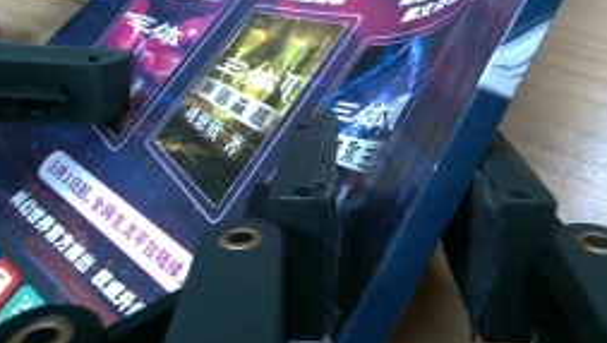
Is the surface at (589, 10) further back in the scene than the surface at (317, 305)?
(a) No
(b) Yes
(b)
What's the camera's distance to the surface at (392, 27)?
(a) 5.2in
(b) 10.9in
(a)
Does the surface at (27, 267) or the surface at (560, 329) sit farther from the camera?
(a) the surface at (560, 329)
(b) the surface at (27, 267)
(b)
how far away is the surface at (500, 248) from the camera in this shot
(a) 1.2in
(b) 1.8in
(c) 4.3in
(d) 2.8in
(d)
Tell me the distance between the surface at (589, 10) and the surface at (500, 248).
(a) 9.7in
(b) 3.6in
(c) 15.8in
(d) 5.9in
(b)
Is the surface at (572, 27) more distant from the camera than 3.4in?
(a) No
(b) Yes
(b)
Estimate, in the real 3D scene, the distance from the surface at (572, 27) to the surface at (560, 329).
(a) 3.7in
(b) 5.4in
(a)
